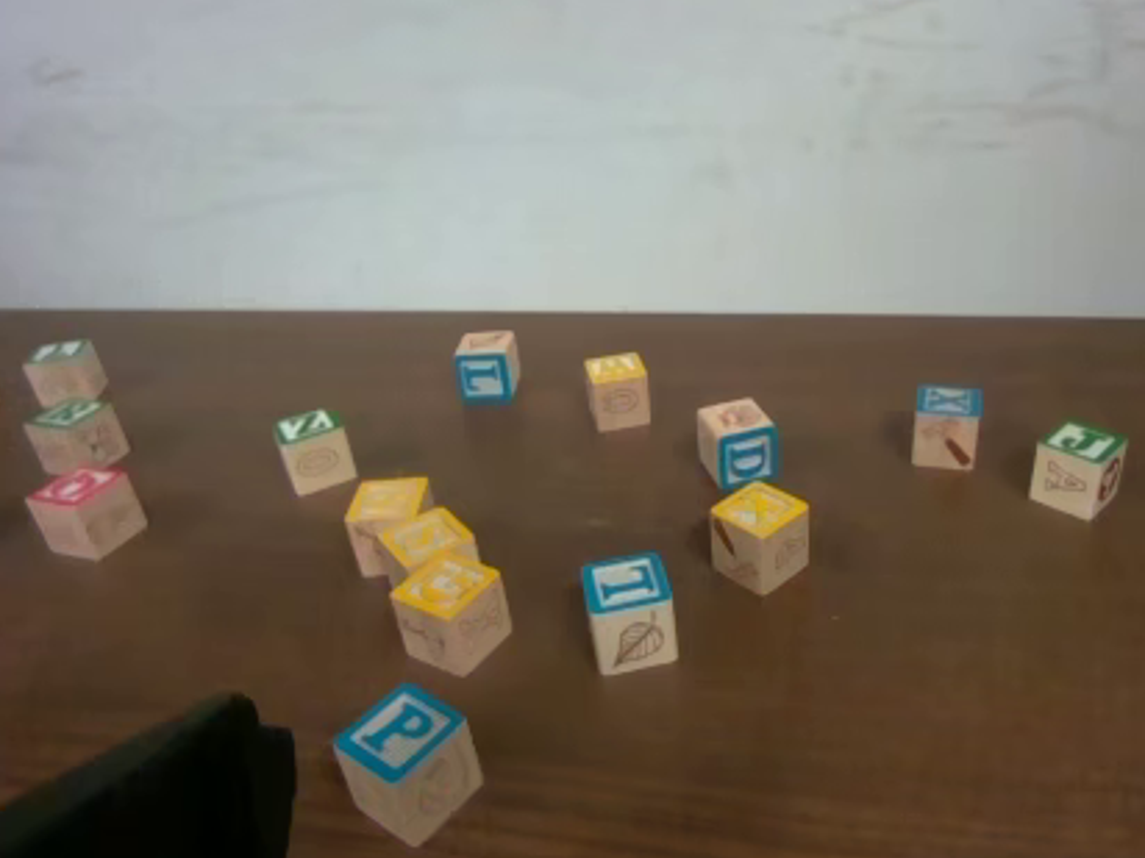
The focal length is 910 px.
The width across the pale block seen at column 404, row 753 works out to 4.2 cm.
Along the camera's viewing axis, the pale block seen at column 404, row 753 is 27.0 cm out.
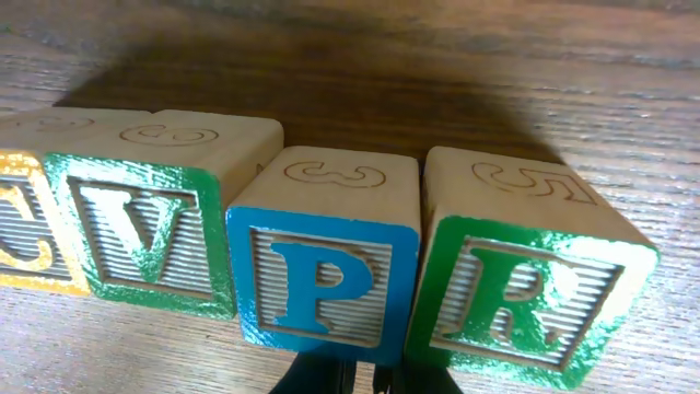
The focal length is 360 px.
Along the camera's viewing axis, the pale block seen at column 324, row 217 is 5.3 cm out.
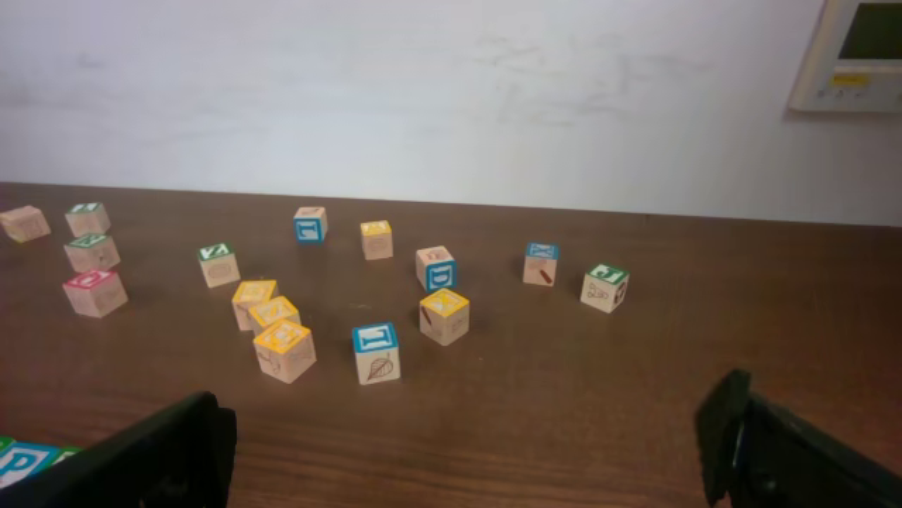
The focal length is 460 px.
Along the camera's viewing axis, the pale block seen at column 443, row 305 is 36.6 cm out.
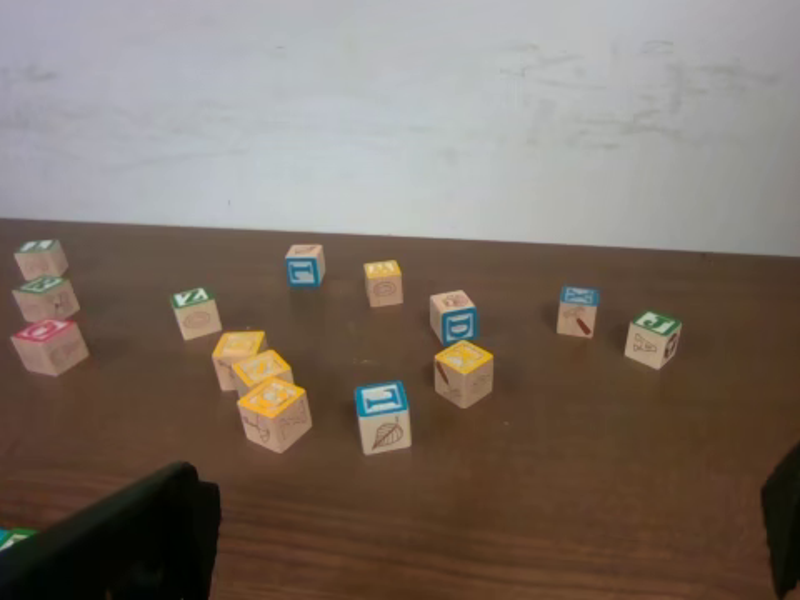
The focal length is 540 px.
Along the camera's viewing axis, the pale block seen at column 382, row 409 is 32.4 cm out.
